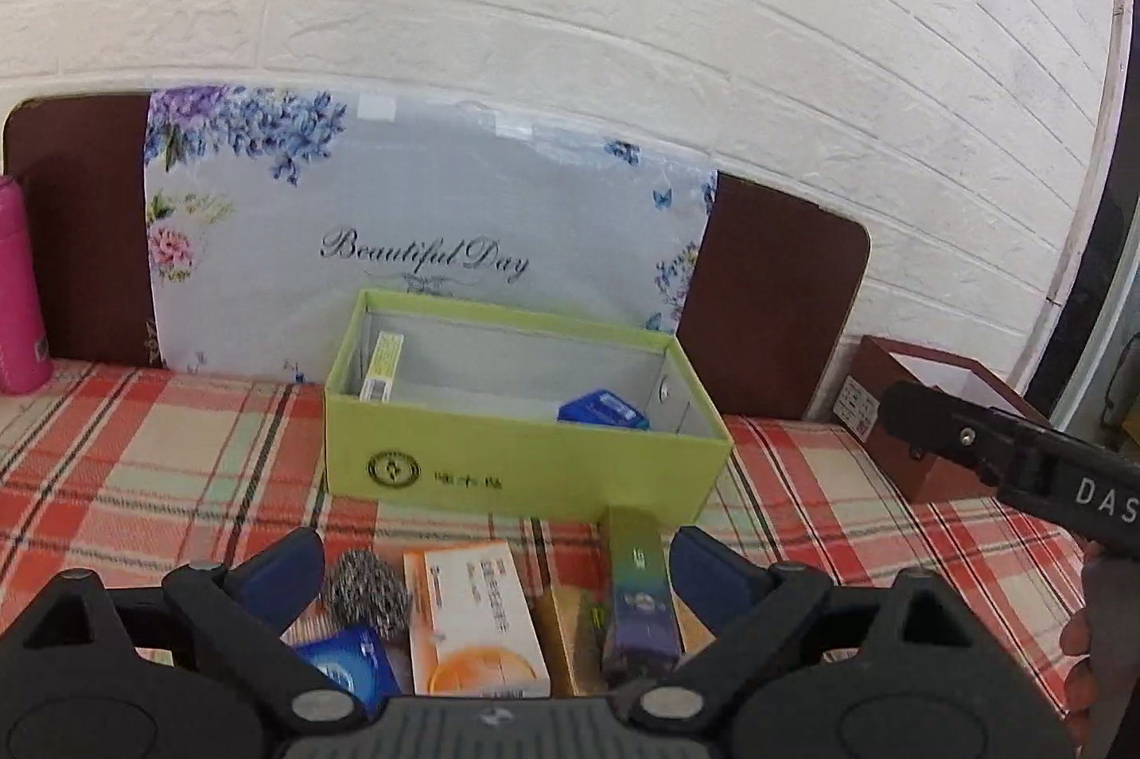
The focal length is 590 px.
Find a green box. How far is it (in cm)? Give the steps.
Position in the image: (465, 434)
Edge pixels: (326, 387), (732, 443)
Size in the image = √((732 - 326)² + (443 - 387)²) = 410 px
Real size ≈ 27.4 cm
Distance = focal length × real size / size in the image = 590 × 27.4 / 410 = 39.4 cm
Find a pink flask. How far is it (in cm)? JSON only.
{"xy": [10, 337], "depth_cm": 39.0}
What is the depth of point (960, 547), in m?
0.461
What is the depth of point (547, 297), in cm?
50.9
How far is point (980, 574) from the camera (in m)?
0.429
